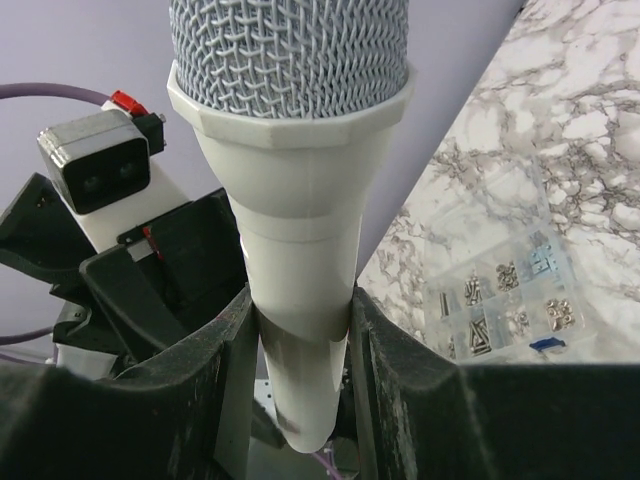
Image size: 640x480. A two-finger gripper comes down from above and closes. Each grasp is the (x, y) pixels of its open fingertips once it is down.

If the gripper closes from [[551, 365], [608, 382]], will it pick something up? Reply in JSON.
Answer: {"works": false, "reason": "finger_hits_object"}

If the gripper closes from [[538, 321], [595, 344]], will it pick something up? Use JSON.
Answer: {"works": false, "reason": "slips"}

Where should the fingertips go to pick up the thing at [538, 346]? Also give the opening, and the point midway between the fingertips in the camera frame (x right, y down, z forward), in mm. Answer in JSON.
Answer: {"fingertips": [[532, 341], [588, 357]], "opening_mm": 61, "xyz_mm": [251, 114, 413]}

